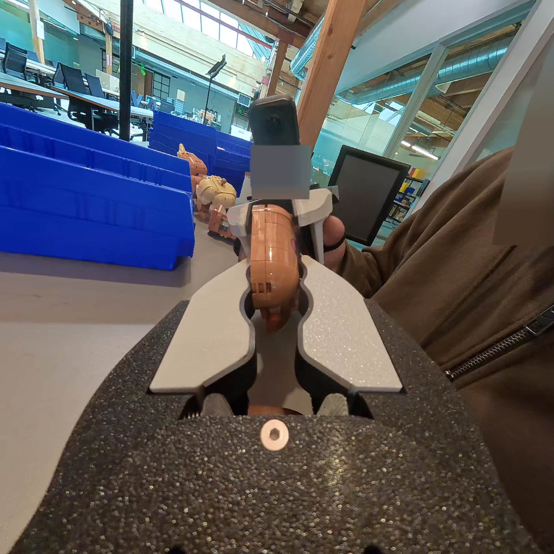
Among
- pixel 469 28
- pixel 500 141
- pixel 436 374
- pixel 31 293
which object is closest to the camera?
pixel 436 374

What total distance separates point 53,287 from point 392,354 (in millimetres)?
276

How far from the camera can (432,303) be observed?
0.239m

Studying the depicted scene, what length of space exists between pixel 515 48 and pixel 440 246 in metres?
2.495

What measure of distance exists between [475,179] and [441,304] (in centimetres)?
16.2

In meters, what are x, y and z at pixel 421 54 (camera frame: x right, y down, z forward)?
(1.611, -2.489, 2.599)

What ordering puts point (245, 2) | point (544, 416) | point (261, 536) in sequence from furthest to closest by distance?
point (245, 2)
point (544, 416)
point (261, 536)

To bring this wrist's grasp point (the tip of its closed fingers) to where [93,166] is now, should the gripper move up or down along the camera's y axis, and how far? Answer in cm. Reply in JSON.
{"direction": "up", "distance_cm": 16.1}

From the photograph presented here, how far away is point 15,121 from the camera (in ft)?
1.024

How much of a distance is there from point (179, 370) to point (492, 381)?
21.8cm

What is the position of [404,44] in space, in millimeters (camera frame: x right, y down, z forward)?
(1564, -2843, 2840)

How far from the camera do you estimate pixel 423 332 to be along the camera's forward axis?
23.0 centimetres

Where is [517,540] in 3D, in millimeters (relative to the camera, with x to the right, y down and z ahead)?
(41, 45, 40)

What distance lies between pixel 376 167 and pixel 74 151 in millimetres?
842

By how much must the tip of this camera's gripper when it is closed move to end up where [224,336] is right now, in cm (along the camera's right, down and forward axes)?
(-1.7, 2.9, -6.6)

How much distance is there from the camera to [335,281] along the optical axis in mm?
105

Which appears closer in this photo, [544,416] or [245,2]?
[544,416]

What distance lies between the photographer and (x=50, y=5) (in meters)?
4.497

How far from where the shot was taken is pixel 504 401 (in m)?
0.160

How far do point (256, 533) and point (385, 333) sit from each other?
61mm

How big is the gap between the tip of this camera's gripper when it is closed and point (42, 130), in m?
0.420

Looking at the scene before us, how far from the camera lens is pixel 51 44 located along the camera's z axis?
458.6 centimetres

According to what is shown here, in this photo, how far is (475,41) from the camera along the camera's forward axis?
8.681ft

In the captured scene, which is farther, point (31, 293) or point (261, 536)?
point (31, 293)

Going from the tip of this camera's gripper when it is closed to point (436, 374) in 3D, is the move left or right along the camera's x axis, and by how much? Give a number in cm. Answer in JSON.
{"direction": "right", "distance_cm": 4.6}

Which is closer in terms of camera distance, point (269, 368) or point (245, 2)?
point (269, 368)

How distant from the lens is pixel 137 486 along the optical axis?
0.043 meters
